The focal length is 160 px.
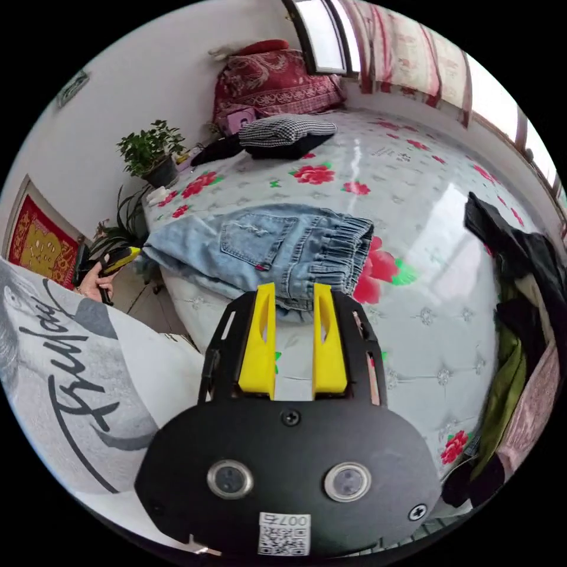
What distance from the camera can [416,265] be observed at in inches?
9.15

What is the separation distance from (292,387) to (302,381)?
0.051 feet

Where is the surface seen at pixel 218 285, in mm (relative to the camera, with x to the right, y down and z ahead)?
(-117, -7, 278)

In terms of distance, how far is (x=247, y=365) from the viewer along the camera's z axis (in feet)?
0.218

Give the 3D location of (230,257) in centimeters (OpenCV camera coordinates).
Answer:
(-9.4, -5.5, 27.4)

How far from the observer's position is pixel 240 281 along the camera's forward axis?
10.12 inches

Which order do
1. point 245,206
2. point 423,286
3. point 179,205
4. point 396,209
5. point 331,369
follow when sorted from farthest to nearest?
point 179,205 > point 245,206 > point 396,209 > point 423,286 > point 331,369

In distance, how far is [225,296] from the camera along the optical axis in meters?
0.279

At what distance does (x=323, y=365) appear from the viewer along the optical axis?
6.5cm

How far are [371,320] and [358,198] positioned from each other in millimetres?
279

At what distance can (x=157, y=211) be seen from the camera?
0.532 m

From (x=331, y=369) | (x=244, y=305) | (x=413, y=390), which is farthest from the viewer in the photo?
(x=413, y=390)

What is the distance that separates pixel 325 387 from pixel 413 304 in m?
0.238

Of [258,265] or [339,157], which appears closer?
[258,265]

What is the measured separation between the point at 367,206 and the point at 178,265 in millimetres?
441

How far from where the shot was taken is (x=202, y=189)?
1.622 feet

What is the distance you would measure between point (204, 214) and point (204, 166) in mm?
450

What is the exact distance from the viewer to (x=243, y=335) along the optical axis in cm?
7.9

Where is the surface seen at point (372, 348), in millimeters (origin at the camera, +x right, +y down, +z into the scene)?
(42, 28, 70)

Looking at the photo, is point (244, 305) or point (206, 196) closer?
point (244, 305)

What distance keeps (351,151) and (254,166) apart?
348 mm

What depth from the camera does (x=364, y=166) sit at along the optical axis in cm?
38.0
